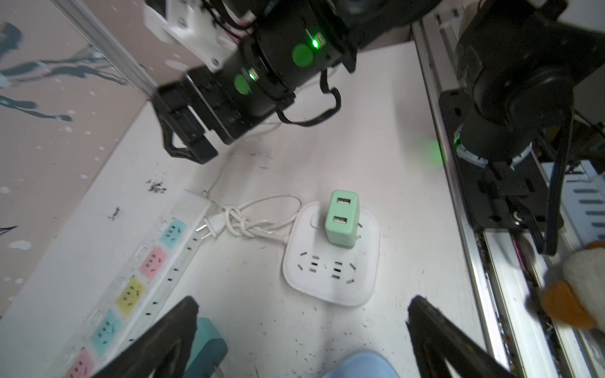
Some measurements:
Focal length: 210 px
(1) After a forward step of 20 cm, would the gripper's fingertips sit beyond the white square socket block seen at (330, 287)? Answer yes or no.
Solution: yes
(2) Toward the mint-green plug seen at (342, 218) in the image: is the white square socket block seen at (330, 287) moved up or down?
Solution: up
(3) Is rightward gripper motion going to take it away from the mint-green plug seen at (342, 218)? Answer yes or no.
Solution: no
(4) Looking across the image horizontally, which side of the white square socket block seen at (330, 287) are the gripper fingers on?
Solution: left
